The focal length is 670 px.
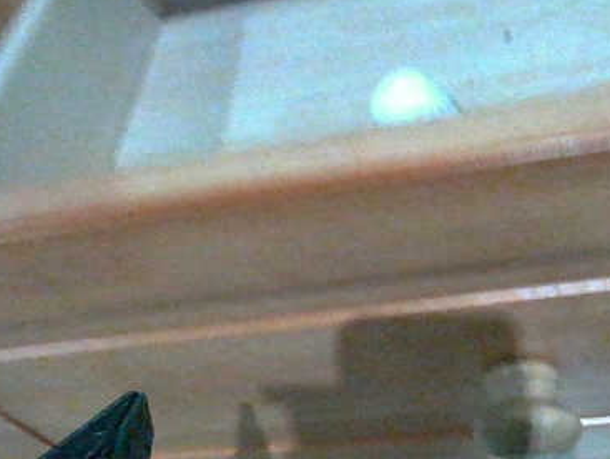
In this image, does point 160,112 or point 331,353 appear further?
point 160,112

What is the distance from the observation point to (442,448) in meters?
0.19

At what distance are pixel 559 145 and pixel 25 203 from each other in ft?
0.31

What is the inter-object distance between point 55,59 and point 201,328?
0.19 meters

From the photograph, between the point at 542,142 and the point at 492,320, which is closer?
the point at 542,142

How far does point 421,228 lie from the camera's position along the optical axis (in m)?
0.12

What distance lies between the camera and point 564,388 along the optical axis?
0.16 m

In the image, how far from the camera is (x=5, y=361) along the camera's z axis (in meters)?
0.17

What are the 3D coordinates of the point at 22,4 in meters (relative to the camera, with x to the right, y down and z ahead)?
(-0.128, -0.102, 0.319)

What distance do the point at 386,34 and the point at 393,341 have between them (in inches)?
8.53

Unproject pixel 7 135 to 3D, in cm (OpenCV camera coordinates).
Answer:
(-10.8, -3.4, 25.4)

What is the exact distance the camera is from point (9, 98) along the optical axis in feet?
0.85

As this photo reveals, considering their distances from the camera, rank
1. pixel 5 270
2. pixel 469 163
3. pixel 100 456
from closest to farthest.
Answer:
1. pixel 100 456
2. pixel 469 163
3. pixel 5 270

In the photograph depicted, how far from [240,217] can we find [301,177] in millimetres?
15

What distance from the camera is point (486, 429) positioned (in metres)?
0.16

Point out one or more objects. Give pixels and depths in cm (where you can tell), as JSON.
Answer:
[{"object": "medicine bottle", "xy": [411, 97]}, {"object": "wooden knob", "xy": [529, 409], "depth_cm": 14.7}]

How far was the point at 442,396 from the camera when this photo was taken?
169 mm

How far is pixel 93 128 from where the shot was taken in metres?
0.31
